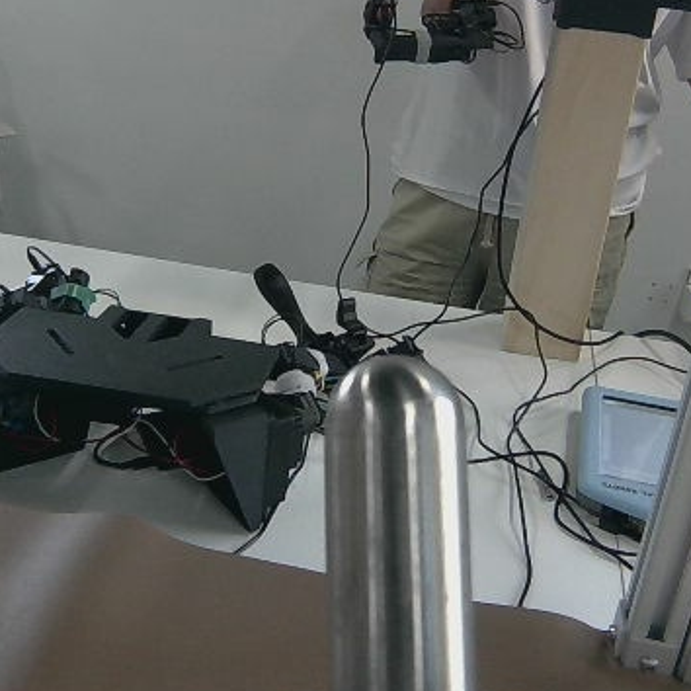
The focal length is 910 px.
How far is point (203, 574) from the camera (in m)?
0.560
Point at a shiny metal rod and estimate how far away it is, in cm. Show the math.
Location: (399, 531)
Endpoints: (326, 546), (467, 541)
Apparent size = sqrt((467 - 326)^2 + (546 - 541)^2) = 141 px
Actual size ≈ 2.0 cm
Depth = focal length * actual size / apparent size = 910 * 2.0 / 141 = 12.9 cm
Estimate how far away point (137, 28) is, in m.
2.404
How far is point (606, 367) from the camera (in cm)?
110.6
